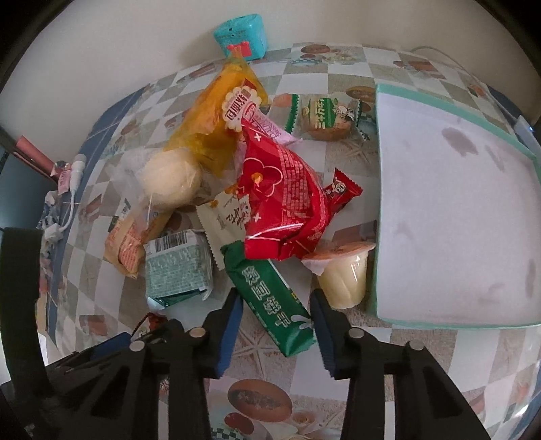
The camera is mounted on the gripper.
### If the round pale bun tows the green biscuit bar behind it, which way is the pair heading in the image, left or right?
Options: left | right
left

### If the green biscuit bar is dragged toward the round pale bun, which side of the green biscuit bar leads, left or right?
Options: right | left
left

